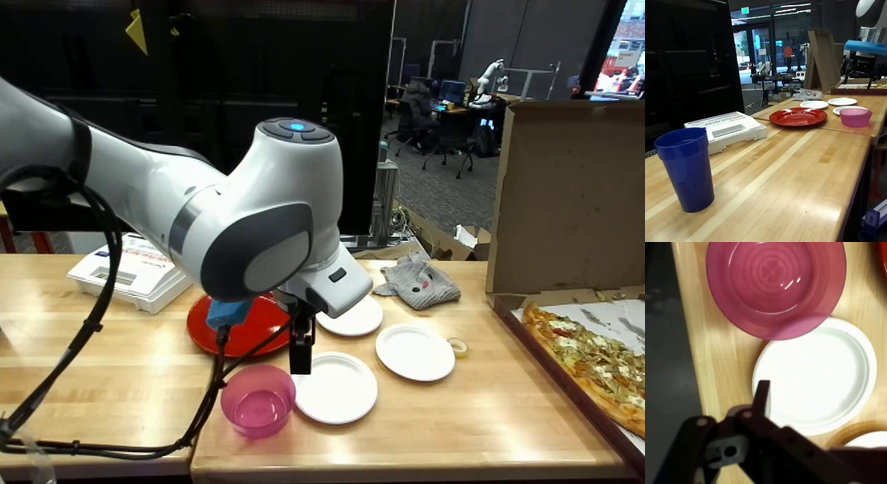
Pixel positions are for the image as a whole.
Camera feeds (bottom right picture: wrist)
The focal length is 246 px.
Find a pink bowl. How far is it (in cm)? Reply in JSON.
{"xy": [777, 289], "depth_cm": 25.2}
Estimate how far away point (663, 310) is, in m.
1.13
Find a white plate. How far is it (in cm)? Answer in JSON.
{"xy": [813, 376], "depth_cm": 29.9}
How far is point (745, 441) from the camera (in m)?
0.11
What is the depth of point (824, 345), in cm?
28.7
